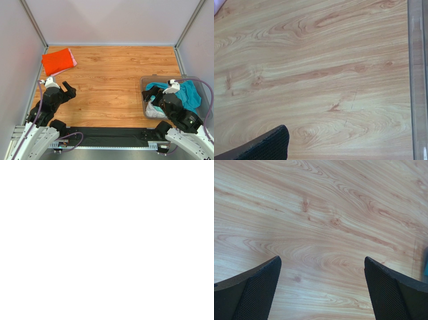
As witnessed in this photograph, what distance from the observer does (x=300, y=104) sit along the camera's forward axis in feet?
1.540

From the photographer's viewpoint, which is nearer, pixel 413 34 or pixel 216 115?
pixel 413 34

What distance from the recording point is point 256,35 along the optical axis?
0.589 metres

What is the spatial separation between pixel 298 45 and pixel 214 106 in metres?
0.245

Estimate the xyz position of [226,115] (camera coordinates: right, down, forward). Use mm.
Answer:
(-187, 73, 583)

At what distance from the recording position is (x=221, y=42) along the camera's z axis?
0.661 metres

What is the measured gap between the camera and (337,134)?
408mm

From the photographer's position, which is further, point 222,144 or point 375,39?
point 222,144

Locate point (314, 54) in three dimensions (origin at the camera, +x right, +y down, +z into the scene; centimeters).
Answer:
(-0.9, -4.4, 47.8)

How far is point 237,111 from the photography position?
56.6cm

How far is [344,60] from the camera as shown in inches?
17.14

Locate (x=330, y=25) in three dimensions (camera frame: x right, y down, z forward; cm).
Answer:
(1.9, -9.3, 47.2)

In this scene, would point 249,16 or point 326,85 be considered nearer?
point 326,85

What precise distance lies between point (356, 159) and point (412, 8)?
22.0 centimetres

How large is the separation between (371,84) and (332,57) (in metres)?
0.091

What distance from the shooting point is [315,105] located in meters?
0.448

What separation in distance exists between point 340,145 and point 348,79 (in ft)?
0.336

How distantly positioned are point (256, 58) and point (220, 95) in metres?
0.121

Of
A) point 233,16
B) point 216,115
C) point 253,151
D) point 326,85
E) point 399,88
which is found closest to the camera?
point 253,151

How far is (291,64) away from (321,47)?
0.227 ft

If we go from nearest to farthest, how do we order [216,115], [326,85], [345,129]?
[345,129], [326,85], [216,115]

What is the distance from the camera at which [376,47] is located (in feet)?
1.327

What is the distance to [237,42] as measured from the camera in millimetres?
624
